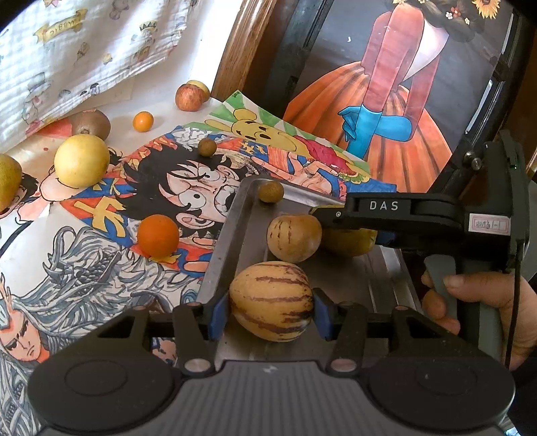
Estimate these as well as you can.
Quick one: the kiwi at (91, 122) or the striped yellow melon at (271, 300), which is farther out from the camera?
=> the kiwi
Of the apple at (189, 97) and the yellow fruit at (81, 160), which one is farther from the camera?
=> the apple
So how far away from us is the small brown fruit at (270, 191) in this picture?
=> approx. 11.0 inches
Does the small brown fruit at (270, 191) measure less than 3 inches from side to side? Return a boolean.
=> true
